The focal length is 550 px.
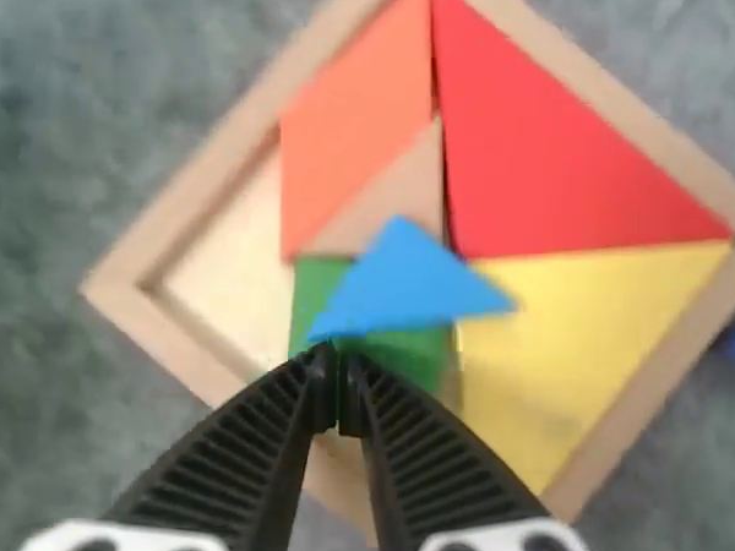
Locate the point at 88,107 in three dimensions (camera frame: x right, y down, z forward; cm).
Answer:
(-7.0, -4.2, 13.9)

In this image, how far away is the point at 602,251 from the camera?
0.132 metres

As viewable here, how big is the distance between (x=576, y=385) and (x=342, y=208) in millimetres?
68

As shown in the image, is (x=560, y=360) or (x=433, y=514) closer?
(x=433, y=514)

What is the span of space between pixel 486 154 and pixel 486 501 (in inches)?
3.13

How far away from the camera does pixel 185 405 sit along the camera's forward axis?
5.35 inches

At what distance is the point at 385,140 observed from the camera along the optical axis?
0.431 feet

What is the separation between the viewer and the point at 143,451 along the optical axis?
0.443 feet

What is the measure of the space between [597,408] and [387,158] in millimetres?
76

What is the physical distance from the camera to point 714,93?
0.144 metres

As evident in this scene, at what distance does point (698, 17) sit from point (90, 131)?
0.159 meters

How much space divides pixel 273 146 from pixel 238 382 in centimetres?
5.8

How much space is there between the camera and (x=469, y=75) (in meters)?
0.133

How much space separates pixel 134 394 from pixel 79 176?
56 millimetres

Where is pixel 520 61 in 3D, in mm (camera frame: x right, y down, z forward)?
(36, -51, 133)

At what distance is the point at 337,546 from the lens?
13.5 centimetres

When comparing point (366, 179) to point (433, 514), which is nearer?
point (433, 514)

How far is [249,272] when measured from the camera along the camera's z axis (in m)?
0.136

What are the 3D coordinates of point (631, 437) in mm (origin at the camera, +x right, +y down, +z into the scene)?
(61, 38, 131)

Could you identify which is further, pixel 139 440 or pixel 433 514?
pixel 139 440

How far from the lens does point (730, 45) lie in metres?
0.145
